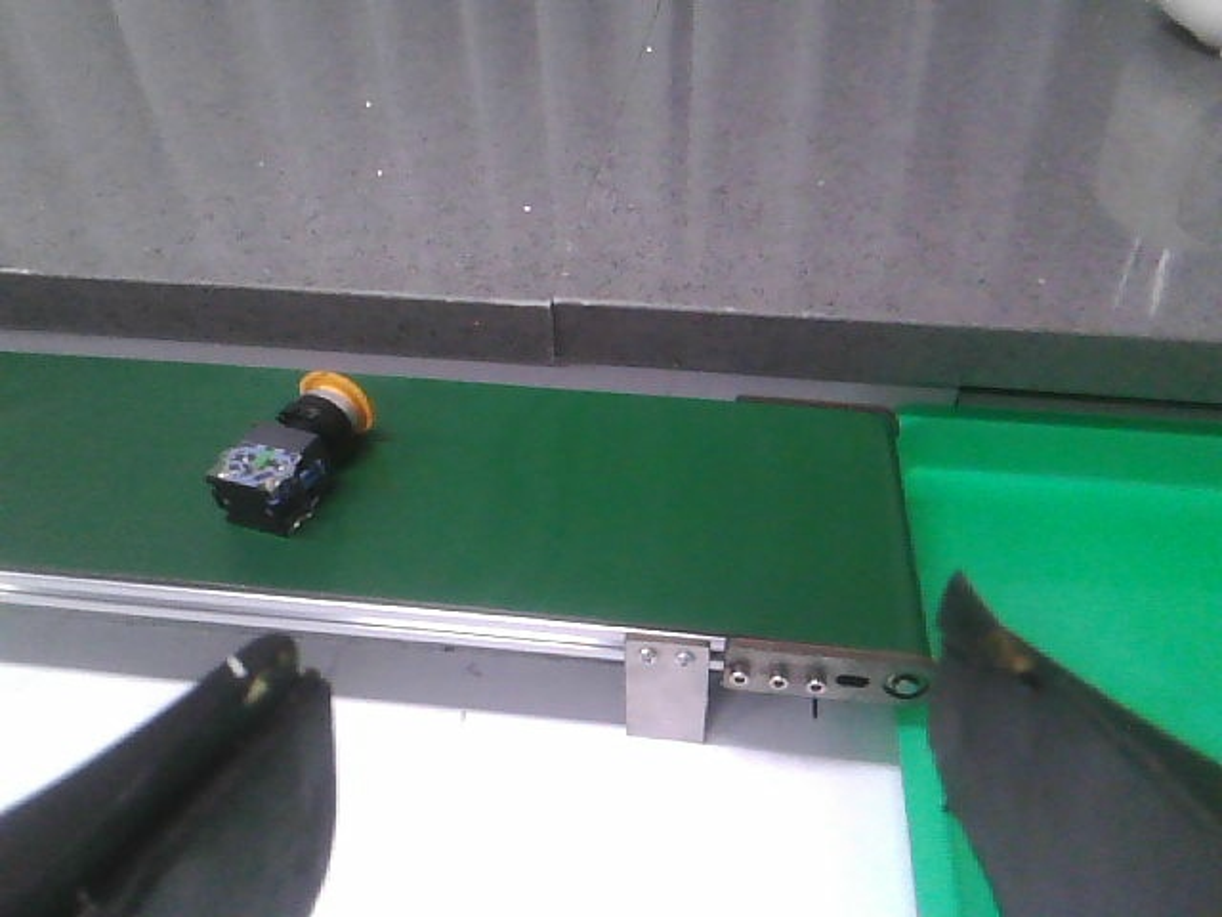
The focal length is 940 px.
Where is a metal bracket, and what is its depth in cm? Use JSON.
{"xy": [663, 667], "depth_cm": 37.4}
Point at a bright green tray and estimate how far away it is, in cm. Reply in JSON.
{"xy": [1079, 520], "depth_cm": 50.2}
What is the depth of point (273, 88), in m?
0.777
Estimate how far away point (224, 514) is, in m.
0.421
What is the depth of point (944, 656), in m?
0.112
